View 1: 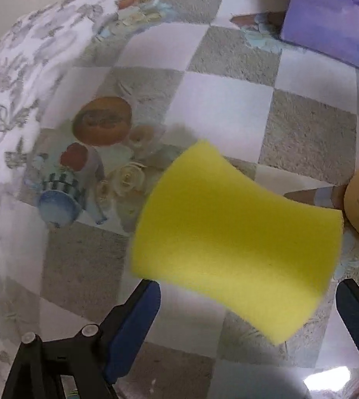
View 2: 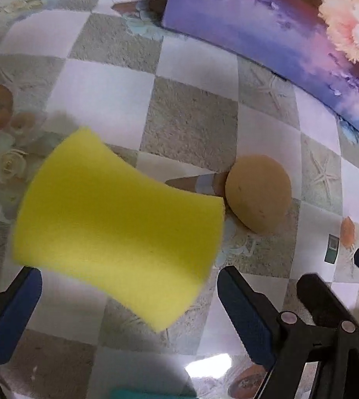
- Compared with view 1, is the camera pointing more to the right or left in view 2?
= right
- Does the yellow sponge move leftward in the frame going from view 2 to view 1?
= no
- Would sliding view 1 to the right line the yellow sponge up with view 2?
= no
